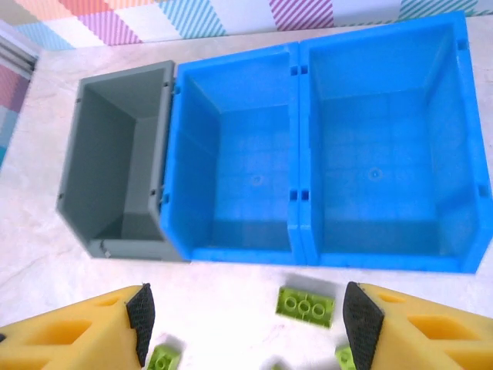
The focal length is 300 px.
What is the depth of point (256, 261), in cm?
34.5
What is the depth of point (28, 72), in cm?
71.0
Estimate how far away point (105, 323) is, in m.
0.066
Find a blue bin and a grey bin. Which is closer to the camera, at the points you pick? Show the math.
Blue bin: at (308, 147), depth: about 29.4 cm
Grey bin: at (116, 162), depth: about 47.5 cm
Depths: 29.4 < 47.5
Answer: blue bin
